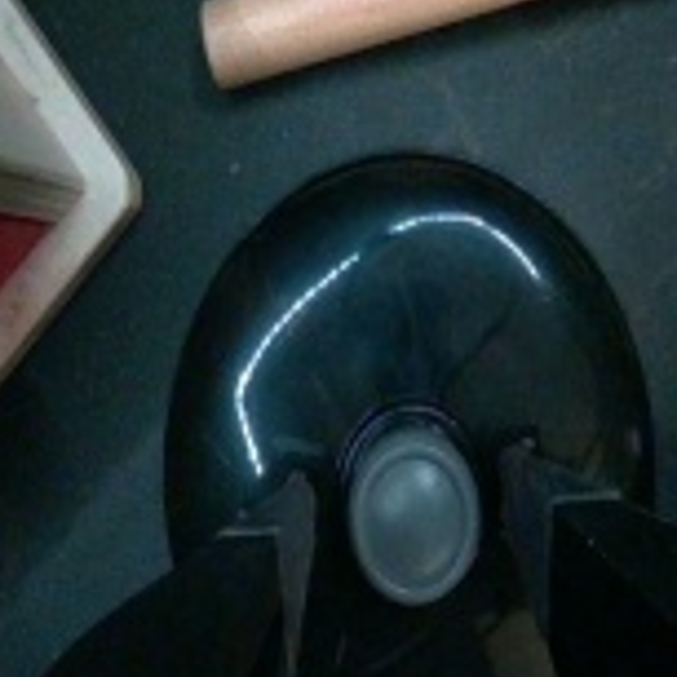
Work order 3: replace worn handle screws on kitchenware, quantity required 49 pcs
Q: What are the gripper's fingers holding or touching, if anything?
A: The fingers are on either side of the grey knob on the shiny dark object, but there are visible gaps, so they don't seem to be gripping it.
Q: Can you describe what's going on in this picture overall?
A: A shiny dark rounded object with a grey round knob sits on a dark surface, with two dark gripper fingers on either side of the knob. Part of a light wooden cylinder shows at the top, and the corner of a whitish container with something red inside is at the left.
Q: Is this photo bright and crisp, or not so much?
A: Dim and somewhat blurry
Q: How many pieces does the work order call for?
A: 49 pcs
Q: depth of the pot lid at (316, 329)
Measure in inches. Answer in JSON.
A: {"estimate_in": 5.9}
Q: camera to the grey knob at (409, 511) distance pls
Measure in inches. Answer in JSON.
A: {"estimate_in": 5.1}
